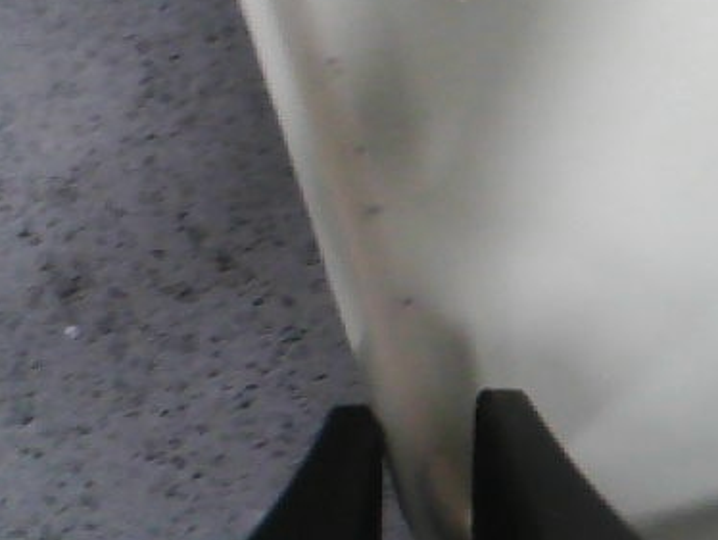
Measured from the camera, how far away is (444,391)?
130 mm

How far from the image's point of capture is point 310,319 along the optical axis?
0.212 m

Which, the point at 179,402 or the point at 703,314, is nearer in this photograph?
the point at 703,314

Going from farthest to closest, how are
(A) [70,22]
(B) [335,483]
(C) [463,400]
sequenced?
(A) [70,22] > (C) [463,400] > (B) [335,483]

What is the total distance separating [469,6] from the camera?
132 millimetres

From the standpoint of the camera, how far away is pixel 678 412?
132 millimetres

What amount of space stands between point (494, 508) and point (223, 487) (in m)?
0.126

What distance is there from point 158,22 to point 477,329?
0.118 meters

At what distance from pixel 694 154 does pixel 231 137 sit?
0.111 m

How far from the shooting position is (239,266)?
0.698ft

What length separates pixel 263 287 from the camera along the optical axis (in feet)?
0.698

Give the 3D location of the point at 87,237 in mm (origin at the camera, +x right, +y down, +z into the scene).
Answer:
(-60, -7, 215)

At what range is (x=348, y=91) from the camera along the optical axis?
0.133 m

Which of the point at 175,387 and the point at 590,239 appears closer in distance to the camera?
the point at 590,239

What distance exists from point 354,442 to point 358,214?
0.039 meters

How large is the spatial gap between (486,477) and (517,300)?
0.115 ft

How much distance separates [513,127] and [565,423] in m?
0.043

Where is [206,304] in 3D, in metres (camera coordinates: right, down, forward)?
(-0.034, 0.008, 0.214)

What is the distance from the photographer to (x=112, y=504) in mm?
218

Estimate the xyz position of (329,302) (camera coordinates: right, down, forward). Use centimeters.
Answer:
(-0.7, 0.7, 21.2)

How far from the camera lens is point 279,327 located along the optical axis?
0.699ft

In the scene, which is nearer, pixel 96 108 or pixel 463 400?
pixel 463 400

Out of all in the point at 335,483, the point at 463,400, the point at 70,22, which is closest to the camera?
the point at 335,483
